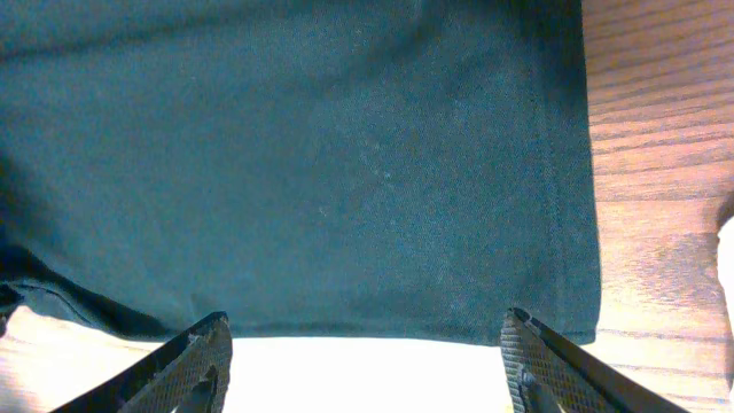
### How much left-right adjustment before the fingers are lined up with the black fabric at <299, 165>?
left: 0.033 meters

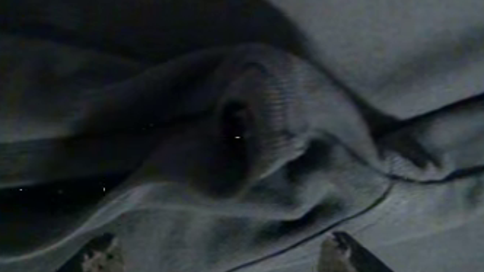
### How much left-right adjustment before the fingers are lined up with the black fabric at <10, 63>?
left: 0.061 meters

